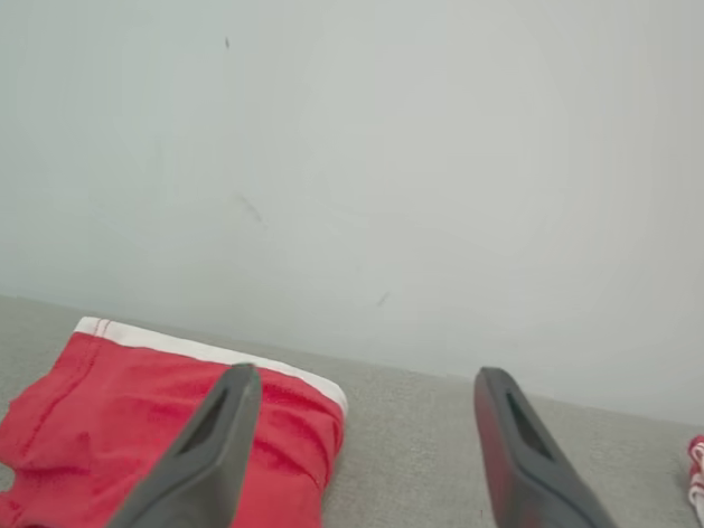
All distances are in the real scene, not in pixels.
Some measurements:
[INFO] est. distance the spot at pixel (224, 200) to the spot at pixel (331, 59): 190 millimeters
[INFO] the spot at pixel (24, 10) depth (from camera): 615 millimeters
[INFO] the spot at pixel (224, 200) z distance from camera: 618 millimeters
